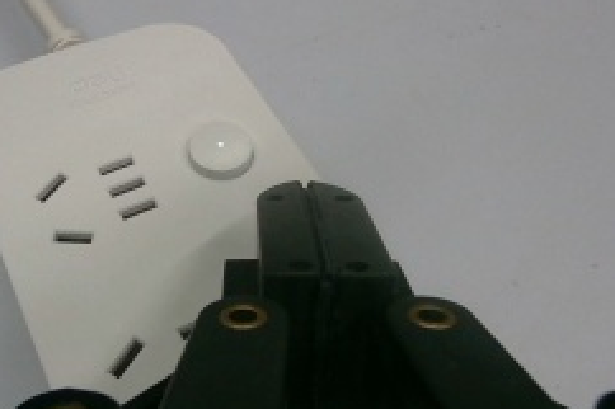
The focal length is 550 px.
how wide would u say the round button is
1.4 centimetres.
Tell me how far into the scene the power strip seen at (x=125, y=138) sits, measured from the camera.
12.3 centimetres.
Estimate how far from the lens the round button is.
12.1 centimetres.
